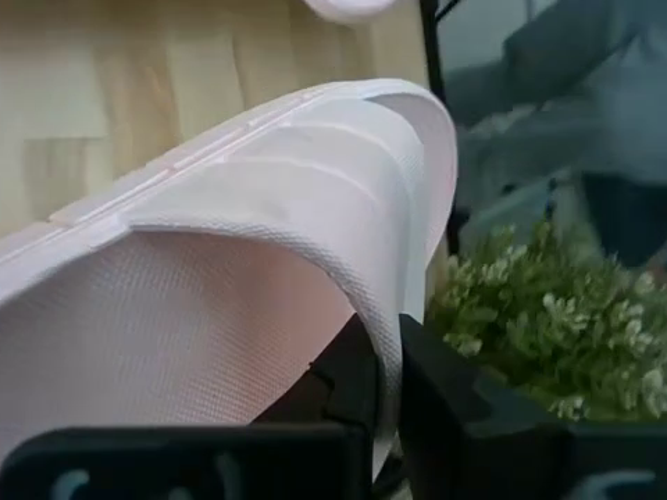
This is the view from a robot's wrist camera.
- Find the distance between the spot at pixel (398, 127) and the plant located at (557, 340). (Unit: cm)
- About 14 centimetres apart.
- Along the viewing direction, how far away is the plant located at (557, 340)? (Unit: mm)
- Depth: 214 millimetres.
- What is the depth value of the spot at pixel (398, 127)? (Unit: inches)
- The camera is 5 inches from the spot at pixel (398, 127).
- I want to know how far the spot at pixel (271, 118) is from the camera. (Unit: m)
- Roughly 0.12 metres from the viewpoint.
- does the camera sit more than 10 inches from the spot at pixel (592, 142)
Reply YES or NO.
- YES.
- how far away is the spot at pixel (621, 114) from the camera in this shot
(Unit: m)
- I'd say 0.70 metres.
